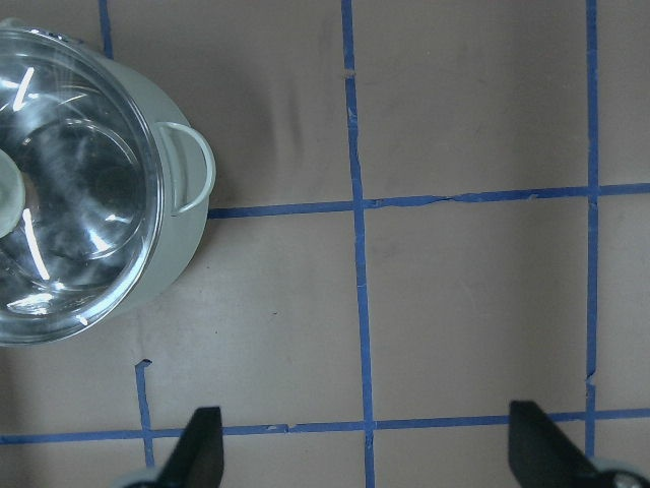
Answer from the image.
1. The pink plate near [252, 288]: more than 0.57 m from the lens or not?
I can't see the pink plate here.
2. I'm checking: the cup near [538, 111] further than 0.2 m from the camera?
I don't see the cup anywhere in the frame.
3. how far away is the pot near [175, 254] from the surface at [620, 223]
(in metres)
0.432 m
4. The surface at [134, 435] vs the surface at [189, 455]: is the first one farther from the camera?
yes
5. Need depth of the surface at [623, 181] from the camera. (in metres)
0.466 m
